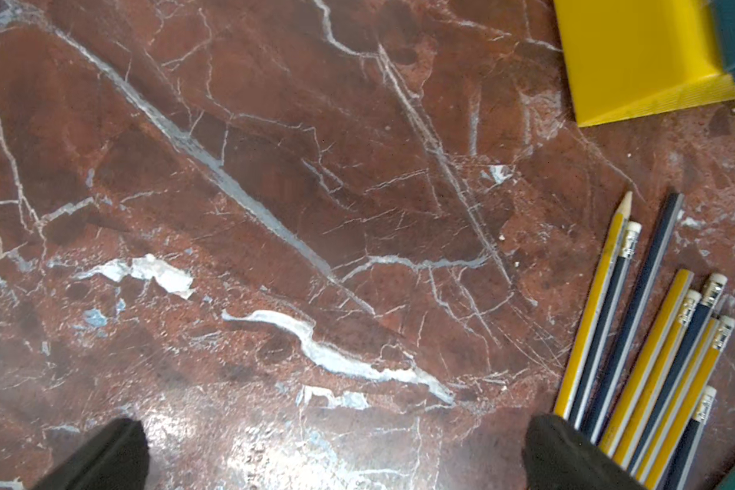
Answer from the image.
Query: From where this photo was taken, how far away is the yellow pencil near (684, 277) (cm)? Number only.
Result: 21.8
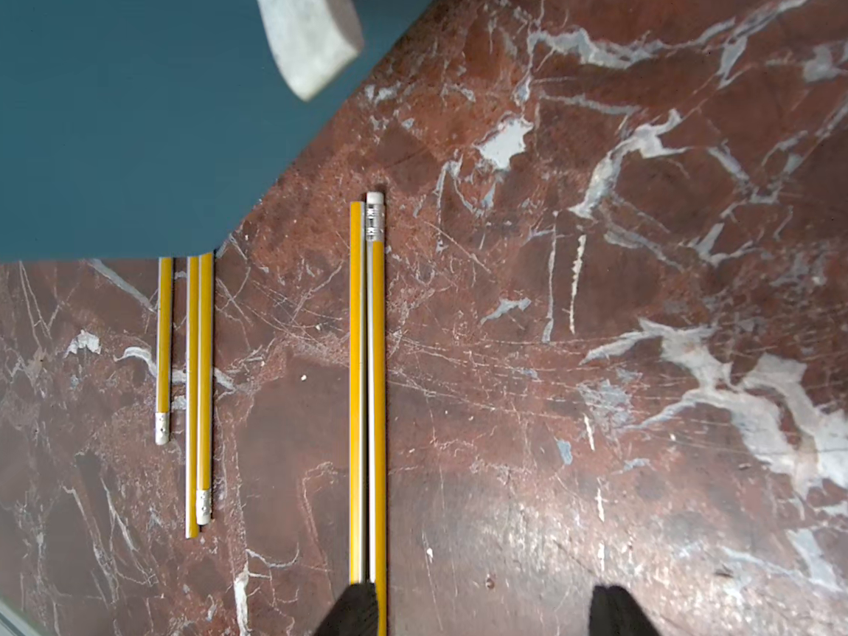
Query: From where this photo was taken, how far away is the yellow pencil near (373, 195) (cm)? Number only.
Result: 20.9
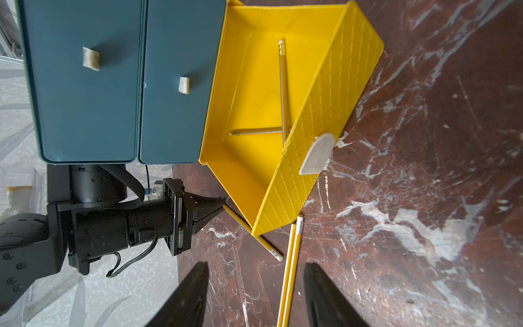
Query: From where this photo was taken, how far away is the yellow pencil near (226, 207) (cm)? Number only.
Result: 34.6
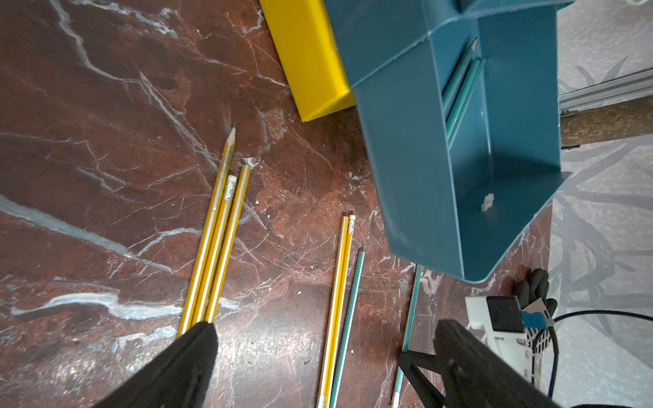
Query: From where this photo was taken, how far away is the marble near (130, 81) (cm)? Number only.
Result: 15.8
